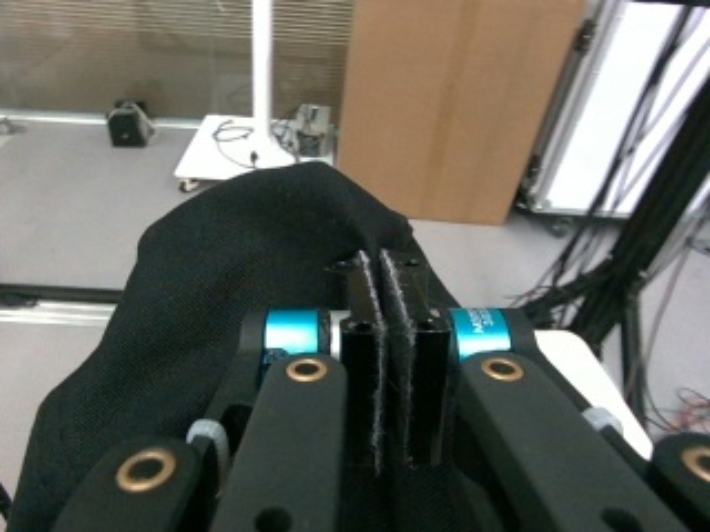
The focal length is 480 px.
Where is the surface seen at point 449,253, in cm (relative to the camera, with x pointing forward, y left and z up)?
(187.9, -35.8, 4.7)

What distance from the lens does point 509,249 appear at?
1.951 metres

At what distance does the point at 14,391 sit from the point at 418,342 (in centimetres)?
146.5

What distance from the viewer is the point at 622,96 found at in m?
1.726

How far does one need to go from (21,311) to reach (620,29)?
208.1 centimetres

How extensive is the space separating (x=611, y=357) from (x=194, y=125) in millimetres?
2191

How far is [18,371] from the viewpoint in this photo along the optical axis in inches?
48.68

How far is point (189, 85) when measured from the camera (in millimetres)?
2416

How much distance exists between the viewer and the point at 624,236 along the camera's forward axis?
132.9 cm

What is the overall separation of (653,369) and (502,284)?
1.715ft

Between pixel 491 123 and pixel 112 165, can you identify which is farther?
pixel 112 165

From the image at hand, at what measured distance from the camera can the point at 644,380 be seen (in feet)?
4.391

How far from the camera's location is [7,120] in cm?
240.8

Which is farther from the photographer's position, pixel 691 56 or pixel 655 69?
pixel 691 56

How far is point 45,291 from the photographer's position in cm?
142.9

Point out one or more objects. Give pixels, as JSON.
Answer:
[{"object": "hat", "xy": [220, 275]}]

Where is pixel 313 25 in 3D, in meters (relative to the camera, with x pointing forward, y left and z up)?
(2.100, 0.183, 1.056)

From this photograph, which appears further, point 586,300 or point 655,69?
point 586,300
